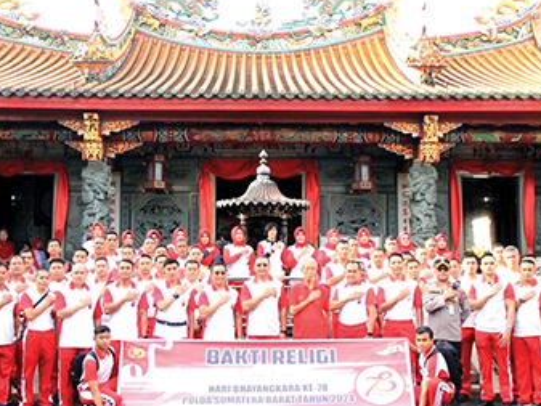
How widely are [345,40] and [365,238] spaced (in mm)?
6061

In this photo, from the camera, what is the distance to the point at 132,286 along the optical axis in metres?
7.03

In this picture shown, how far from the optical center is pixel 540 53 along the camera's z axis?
1437 centimetres

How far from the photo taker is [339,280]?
769cm

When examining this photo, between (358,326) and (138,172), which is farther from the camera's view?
(138,172)

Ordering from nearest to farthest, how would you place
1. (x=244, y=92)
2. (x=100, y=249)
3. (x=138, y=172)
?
(x=100, y=249) < (x=244, y=92) < (x=138, y=172)

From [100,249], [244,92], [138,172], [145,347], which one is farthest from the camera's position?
[138,172]

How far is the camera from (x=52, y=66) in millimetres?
13503

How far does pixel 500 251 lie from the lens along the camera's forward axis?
807cm

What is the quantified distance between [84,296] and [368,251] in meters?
4.24

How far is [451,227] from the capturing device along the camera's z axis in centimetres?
1368

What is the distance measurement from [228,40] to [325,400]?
1017 centimetres

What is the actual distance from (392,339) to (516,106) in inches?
259

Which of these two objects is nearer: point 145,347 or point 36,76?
point 145,347

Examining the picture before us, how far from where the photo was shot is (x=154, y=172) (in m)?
13.0

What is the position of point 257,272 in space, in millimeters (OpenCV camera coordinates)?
(-130, 704, 7151)

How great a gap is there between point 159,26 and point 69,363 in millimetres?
9448

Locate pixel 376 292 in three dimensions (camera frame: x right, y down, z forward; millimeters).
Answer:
(1072, 908, 7078)

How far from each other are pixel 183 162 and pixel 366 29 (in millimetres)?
4870

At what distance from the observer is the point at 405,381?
6169 mm

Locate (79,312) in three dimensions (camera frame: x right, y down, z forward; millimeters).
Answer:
(-1821, 1041, 6697)

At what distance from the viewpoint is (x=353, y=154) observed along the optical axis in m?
13.5

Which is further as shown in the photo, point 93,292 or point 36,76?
point 36,76
